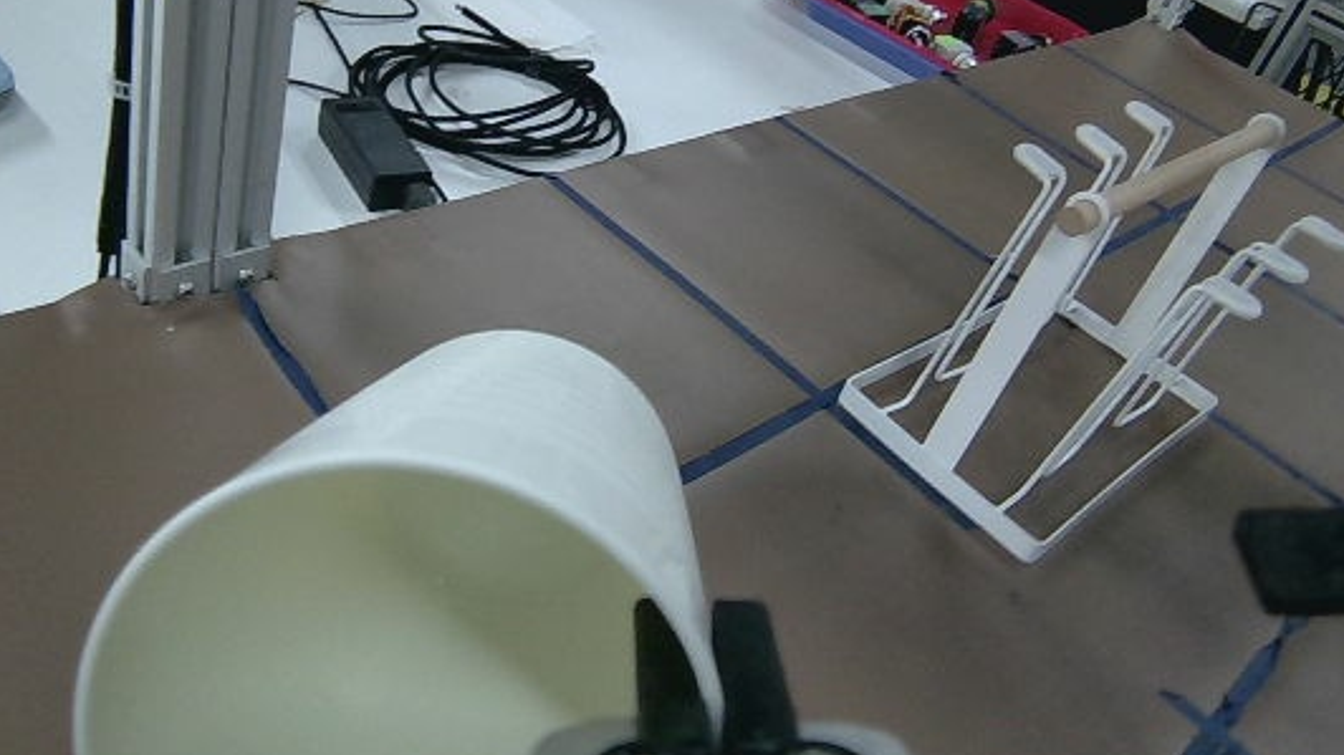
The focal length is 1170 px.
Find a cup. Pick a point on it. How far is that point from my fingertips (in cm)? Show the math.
Where the fingertips would meet: at (718, 672), depth ~ 16.0 cm
Cup: at (400, 599), depth ~ 20.5 cm
Ahead = object depth - fingertip depth = 20.5 - 16.0 = 4.5 cm
Right of the fingertips ~ -5.2 cm
Down from the fingertips ~ 0.3 cm
Distance = sqrt(ahead**2 + right**2 + down**2) = sqrt(4.5**2 + (-5.2)**2 + 0.3**2) = 6.9 cm
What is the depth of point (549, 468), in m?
0.15
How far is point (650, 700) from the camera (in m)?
0.13
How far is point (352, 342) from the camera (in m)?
0.58
